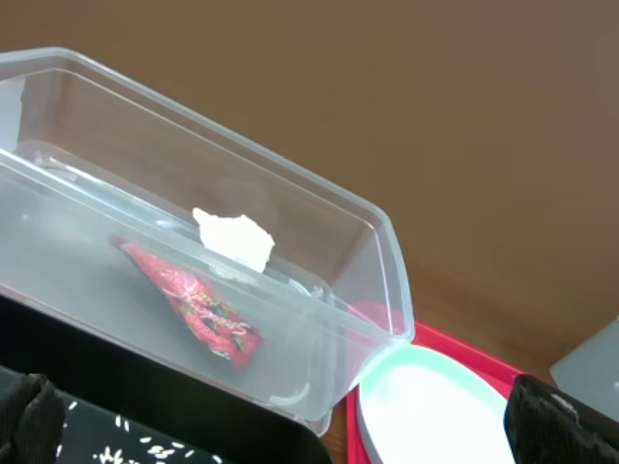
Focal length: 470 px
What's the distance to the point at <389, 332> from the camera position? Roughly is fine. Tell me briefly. 0.26 m.
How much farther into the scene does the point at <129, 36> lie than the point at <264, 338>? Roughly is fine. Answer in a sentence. I'd say 0.27 m.
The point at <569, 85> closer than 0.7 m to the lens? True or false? true
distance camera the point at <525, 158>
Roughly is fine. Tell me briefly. About 0.60 m.
